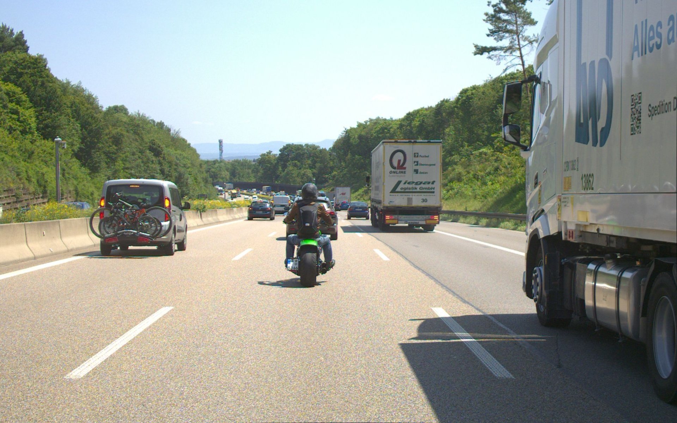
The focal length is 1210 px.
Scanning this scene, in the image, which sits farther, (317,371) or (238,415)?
(317,371)

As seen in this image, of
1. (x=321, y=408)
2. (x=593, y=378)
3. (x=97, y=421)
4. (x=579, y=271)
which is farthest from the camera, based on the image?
(x=579, y=271)

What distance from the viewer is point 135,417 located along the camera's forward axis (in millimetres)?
8050

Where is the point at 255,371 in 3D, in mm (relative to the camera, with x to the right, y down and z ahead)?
(-678, 1367, 10137)

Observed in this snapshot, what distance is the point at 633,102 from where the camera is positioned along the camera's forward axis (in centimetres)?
954

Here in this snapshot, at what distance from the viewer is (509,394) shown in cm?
910

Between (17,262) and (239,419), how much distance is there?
17562 mm

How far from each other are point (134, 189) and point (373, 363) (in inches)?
799

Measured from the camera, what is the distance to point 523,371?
10271mm

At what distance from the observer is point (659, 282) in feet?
30.7

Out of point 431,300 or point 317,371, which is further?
point 431,300

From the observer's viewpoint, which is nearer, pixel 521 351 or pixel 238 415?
pixel 238 415

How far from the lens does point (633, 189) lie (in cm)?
963

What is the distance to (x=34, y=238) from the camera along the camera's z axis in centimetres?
2651

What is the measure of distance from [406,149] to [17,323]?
38.3 m

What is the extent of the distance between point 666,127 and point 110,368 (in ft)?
16.2

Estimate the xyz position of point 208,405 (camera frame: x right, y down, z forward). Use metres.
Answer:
(-0.91, 1.40, 8.60)

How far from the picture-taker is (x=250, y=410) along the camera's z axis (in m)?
8.47

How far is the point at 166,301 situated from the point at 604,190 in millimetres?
7705

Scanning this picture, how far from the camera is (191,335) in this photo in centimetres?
1265

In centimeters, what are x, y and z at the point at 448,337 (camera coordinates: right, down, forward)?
(117, 135, 1262)

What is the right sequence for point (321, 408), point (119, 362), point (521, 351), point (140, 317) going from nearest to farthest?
point (321, 408), point (119, 362), point (521, 351), point (140, 317)

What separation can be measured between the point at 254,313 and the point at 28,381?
5559mm
